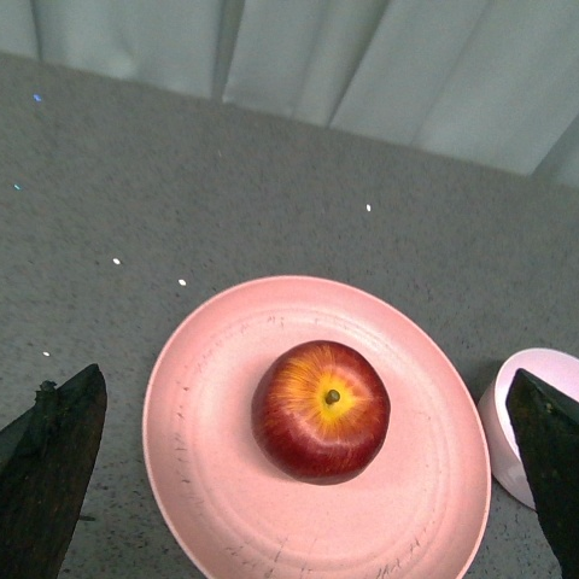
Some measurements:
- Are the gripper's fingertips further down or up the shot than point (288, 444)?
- Up
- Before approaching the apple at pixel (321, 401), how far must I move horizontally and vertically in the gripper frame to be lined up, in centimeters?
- Right: 2.4 cm, down: 11.0 cm
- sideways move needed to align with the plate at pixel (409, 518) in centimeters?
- Right: 8.6 cm
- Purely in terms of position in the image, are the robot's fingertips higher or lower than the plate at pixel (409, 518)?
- Higher
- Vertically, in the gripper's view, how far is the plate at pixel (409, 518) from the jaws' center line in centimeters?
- Down: 20.5 cm
